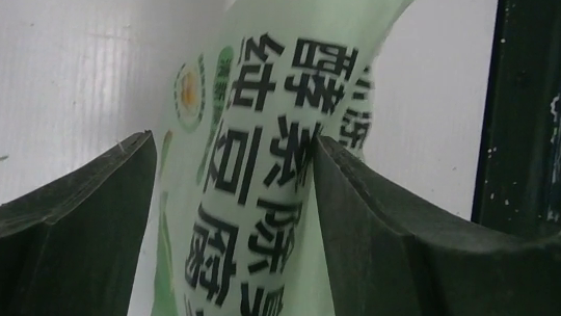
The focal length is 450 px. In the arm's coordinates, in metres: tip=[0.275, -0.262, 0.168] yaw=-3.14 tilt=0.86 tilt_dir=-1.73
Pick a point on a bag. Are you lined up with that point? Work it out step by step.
Bag: at (271, 88)
Spot straight below the gripper: (233, 139)
Gap right in the image ≈ 0.012 m
Gap up in the image ≈ 0.017 m
Image right, in the arm's axes = (cos(yaw), sin(yaw)) = (cos(-3.14), sin(-3.14)) = (-1.000, -0.002)
Image up, in the arm's axes = (-sin(yaw), cos(yaw)) = (0.002, -1.000)
Move = gap right × image right + gap up × image up = 0.012 × (-1.000, -0.002) + 0.017 × (0.002, -1.000) = (-0.012, -0.017) m
Goal = tip + move = (0.275, -0.262) + (-0.012, -0.017) = (0.263, -0.279) m
Distance to move = √((-0.012)² + (-0.017)²) = 0.021 m
Lined up (within 0.02 m)? 0.021 ≥ 0.02, so no
